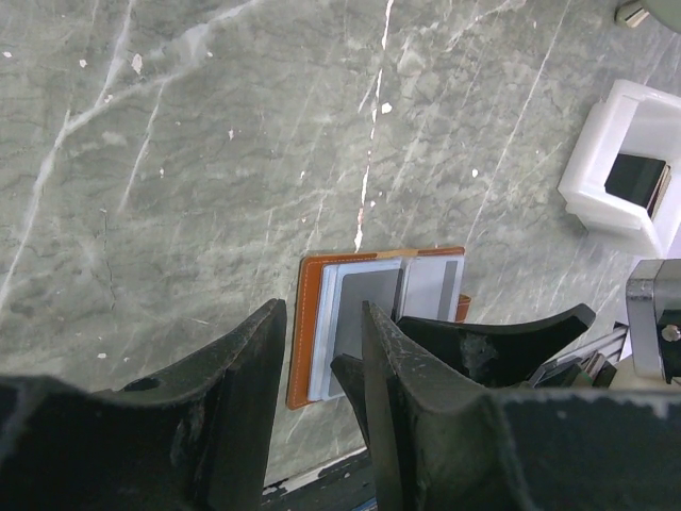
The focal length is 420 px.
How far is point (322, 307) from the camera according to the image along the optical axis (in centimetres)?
25.7

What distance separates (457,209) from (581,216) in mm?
222

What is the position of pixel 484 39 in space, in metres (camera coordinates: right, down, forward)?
(0.106, -0.159, 0.302)

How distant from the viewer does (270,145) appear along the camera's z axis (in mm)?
218

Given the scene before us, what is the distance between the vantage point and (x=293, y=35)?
0.210 metres

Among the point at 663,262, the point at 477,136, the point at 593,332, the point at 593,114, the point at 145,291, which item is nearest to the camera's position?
the point at 663,262

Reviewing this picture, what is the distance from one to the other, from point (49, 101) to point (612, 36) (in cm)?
50.2

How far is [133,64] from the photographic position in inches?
6.70

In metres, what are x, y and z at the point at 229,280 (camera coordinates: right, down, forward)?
(-0.059, 0.012, 0.223)

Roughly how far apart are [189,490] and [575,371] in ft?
0.596

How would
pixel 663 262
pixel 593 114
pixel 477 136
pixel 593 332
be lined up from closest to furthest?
pixel 663 262
pixel 477 136
pixel 593 114
pixel 593 332

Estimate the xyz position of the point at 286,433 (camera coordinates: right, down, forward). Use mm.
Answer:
(-35, 118, 280)

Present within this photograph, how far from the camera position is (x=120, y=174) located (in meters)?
0.178

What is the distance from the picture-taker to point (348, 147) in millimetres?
250

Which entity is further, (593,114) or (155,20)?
(593,114)

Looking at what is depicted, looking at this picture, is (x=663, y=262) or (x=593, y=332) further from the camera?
(x=593, y=332)

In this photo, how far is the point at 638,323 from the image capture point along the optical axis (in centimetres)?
15.8

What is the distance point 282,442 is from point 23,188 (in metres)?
0.210

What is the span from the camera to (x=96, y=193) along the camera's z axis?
174 millimetres

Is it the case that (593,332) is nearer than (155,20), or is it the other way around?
(155,20)

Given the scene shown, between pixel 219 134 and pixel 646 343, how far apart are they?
201 millimetres

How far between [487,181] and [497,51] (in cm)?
9.9

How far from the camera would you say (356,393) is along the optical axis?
232mm
